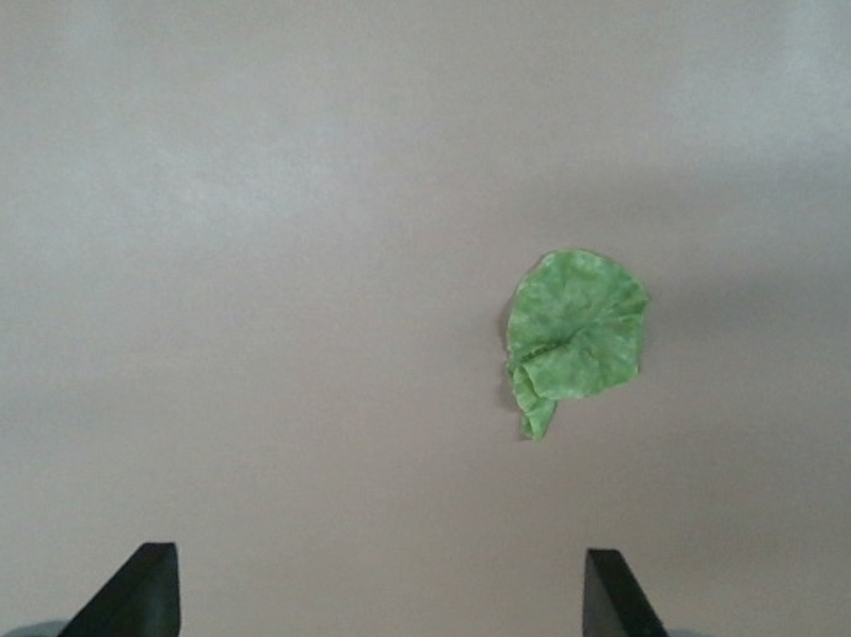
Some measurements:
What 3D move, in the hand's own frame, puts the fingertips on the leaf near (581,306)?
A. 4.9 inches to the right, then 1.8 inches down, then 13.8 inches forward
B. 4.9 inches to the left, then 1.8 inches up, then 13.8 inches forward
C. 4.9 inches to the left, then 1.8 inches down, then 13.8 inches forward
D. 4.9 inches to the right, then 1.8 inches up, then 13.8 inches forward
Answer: D. 4.9 inches to the right, then 1.8 inches up, then 13.8 inches forward
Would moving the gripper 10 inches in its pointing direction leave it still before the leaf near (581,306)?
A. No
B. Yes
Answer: B. Yes
